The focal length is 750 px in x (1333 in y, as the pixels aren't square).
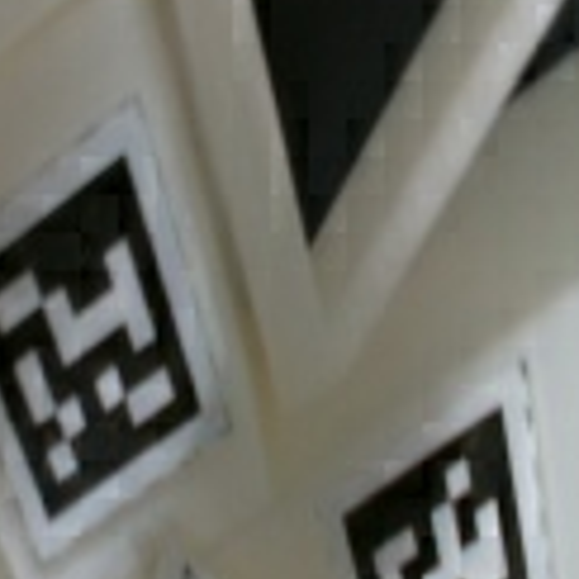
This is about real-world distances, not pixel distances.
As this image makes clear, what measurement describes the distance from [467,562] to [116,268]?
0.164ft

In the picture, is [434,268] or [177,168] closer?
[177,168]

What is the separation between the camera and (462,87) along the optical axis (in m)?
0.092

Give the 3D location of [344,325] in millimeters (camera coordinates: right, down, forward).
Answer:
(7, 3, 96)

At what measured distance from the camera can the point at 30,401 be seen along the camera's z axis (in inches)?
3.23

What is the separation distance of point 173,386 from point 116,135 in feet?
0.059

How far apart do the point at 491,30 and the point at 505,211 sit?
17 mm

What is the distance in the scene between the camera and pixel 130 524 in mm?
88

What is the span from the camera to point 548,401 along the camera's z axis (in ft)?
0.309

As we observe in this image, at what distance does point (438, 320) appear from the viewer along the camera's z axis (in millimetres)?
97

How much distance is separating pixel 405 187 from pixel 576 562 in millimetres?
36

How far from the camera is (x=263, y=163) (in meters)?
0.089

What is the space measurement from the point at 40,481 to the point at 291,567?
3.2cm

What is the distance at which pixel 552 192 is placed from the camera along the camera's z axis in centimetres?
10.2

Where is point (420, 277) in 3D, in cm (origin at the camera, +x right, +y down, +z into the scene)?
(1.7, -0.1, 10.2)

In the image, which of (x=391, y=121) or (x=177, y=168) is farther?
(x=391, y=121)

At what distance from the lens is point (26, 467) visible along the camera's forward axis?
84 mm

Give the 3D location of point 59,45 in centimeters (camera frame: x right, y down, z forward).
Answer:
(-2.3, -1.4, 7.3)

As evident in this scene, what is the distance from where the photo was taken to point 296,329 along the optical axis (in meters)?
0.095
